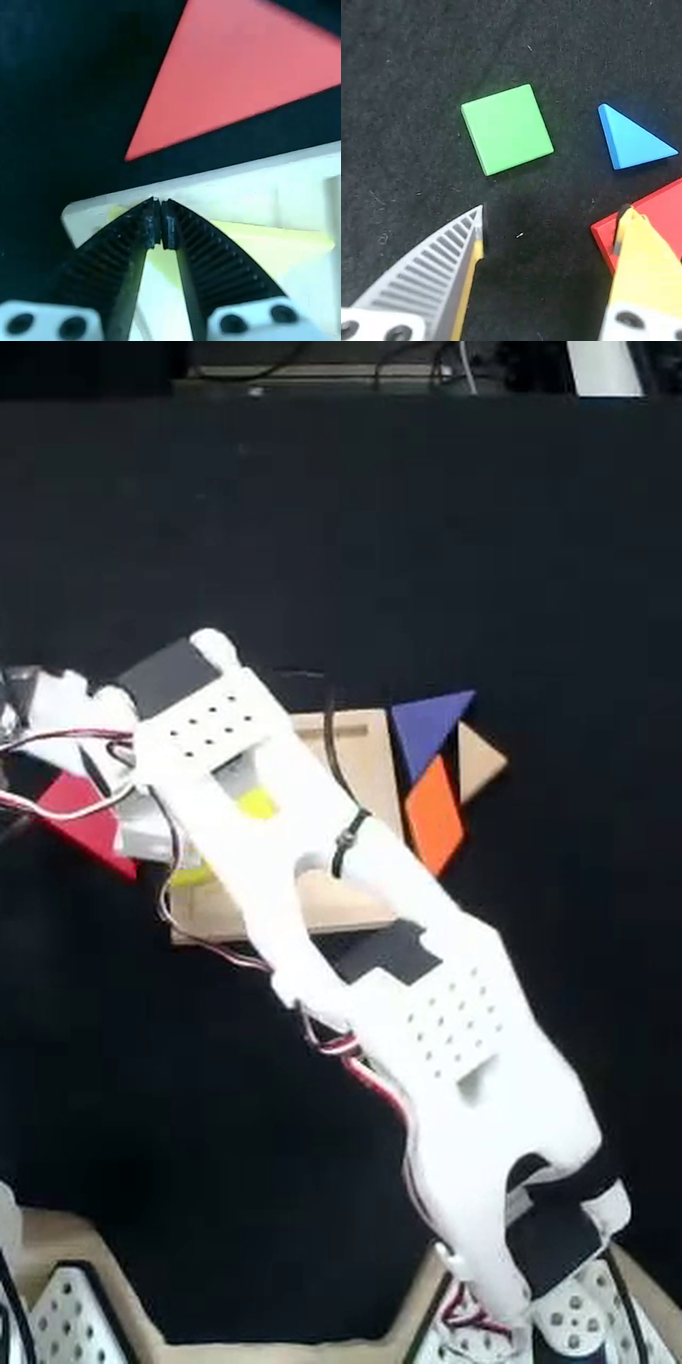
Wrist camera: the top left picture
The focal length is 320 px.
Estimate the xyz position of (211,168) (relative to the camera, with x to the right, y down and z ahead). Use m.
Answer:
(0.018, -0.001, 0.139)

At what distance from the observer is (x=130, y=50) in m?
0.119

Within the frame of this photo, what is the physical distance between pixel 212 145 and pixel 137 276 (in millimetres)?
60

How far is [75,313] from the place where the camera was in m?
0.075

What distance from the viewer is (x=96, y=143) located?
0.133 m

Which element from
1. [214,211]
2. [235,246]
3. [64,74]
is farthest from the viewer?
[214,211]

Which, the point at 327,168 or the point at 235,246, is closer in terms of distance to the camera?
the point at 235,246

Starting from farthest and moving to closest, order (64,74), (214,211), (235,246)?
(214,211)
(64,74)
(235,246)

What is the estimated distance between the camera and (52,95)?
125mm

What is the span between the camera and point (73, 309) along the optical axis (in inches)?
3.04

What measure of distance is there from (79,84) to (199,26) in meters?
0.049

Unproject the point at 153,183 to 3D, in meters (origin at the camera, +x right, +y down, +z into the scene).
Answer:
(-0.007, 0.005, 0.140)

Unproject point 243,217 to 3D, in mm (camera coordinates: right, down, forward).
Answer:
(33, 21, 145)

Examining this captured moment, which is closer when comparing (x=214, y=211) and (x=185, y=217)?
(x=185, y=217)

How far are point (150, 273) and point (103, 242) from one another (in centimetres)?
5.9

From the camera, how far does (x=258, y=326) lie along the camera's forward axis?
72 mm

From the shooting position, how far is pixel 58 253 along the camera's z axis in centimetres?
15.3

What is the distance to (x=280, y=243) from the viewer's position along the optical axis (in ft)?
0.473

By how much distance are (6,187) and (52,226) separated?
0.026 meters

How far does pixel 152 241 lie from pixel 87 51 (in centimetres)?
7.4

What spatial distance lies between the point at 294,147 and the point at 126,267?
0.284 feet

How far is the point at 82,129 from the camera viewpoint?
130 millimetres

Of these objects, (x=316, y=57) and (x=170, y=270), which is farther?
(x=170, y=270)
